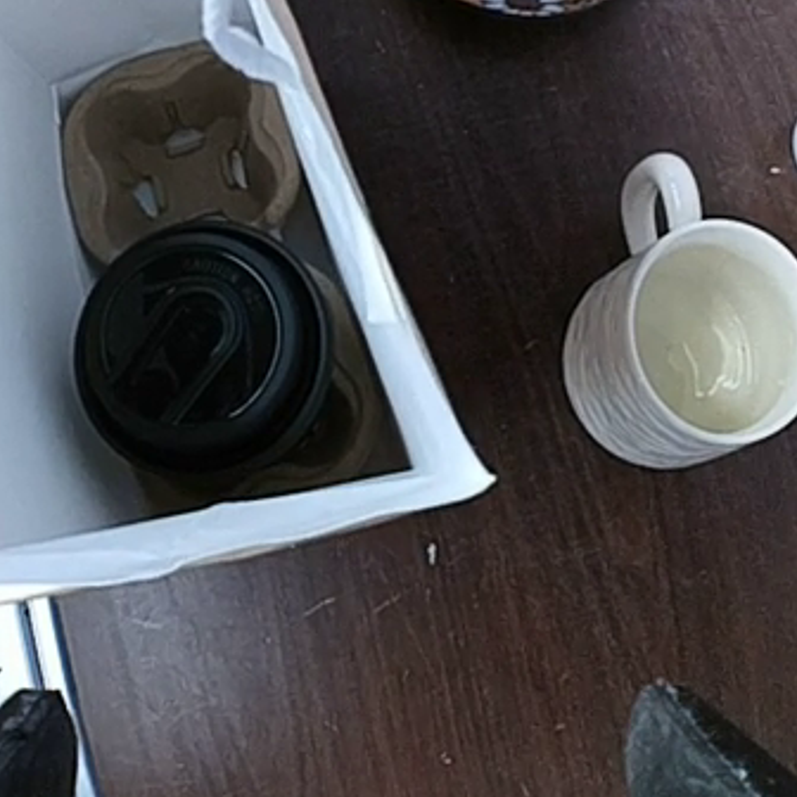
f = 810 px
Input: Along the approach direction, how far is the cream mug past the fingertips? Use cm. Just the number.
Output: 27
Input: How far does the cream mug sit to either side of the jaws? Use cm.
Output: right: 17
